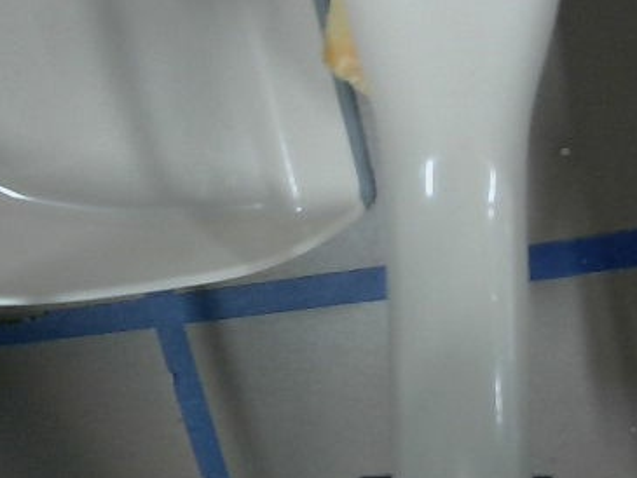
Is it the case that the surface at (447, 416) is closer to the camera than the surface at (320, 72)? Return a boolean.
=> True
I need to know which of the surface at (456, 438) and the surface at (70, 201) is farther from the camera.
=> surface at (70, 201)
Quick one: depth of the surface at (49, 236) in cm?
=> 23.5
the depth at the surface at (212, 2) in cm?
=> 20.8
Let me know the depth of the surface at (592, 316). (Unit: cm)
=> 20.5
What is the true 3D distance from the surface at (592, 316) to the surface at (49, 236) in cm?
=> 15.1
